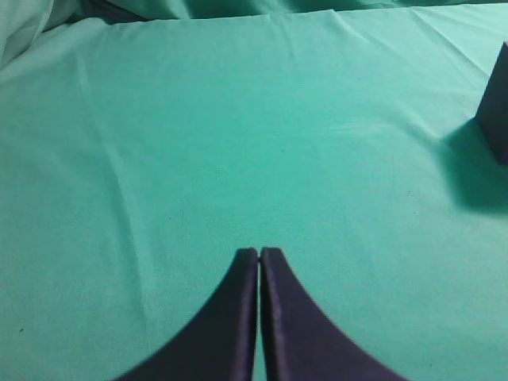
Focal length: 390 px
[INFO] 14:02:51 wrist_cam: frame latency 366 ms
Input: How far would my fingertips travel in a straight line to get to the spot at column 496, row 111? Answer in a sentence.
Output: The gap from the gripper tips to the spot at column 496, row 111 is around 329 millimetres.
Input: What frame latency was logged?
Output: 366 ms
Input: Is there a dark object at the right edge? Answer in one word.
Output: Yes
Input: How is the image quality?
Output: The image is somewhat soft and low in detail.
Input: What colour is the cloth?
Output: Teal green
